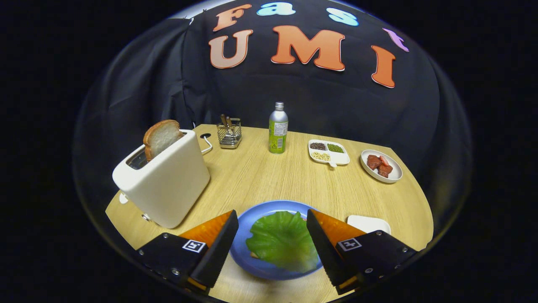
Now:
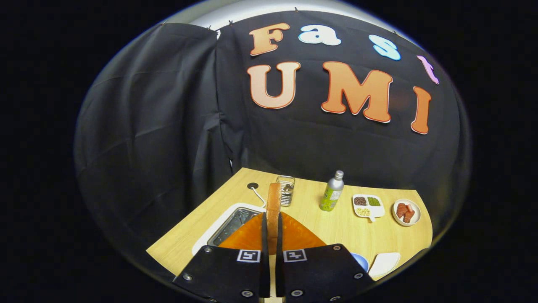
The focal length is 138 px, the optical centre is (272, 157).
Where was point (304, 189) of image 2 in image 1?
[257, 135]
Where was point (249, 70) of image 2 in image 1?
[210, 42]
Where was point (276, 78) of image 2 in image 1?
[231, 44]
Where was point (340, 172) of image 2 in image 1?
[279, 102]
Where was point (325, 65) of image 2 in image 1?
[275, 28]
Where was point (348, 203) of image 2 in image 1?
[302, 147]
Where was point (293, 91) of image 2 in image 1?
[245, 51]
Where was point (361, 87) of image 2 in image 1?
[310, 42]
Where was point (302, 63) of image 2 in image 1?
[255, 29]
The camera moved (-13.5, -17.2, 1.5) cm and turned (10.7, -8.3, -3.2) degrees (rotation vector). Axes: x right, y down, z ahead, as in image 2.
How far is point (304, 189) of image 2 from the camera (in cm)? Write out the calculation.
Match in image 1: (257, 135)
Lens distortion: too large to triangulate
Estimated depth ≈ 64.7 cm
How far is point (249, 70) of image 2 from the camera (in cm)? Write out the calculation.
Match in image 1: (210, 42)
Lens distortion: too large to triangulate
Estimated depth ≈ 69.6 cm
